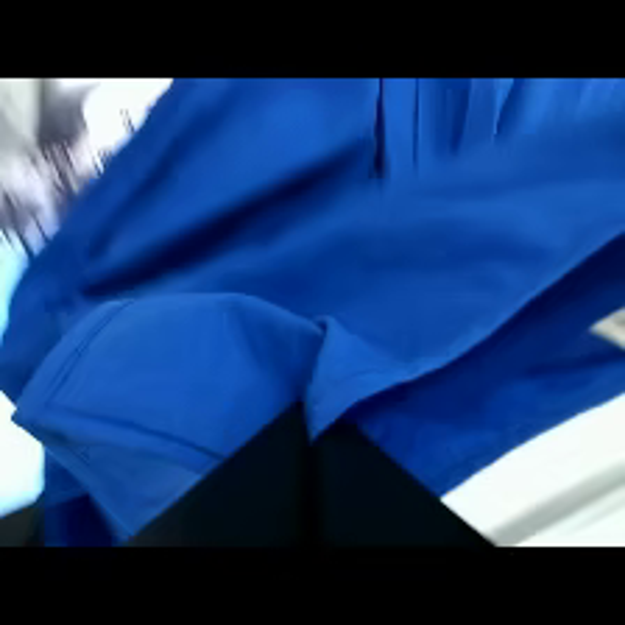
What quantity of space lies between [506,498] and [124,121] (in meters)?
0.36

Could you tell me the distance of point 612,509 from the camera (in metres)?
0.50

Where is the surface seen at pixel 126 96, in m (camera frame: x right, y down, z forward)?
(-0.095, -0.131, 0.385)

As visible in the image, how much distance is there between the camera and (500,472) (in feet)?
1.56

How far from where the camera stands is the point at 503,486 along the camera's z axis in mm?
475

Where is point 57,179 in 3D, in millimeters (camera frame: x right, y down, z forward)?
(-133, -82, 380)

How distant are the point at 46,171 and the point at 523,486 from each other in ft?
1.25

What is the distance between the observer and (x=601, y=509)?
0.50 metres

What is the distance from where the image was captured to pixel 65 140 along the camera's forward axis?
0.38 meters

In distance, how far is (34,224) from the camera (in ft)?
1.24

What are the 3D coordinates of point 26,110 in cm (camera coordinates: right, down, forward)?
(-15.1, -12.2, 38.2)

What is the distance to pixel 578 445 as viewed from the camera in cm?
49.0

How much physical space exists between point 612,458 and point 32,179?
44.3cm

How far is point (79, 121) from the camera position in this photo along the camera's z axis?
0.38m

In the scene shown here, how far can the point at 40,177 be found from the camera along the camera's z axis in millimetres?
378
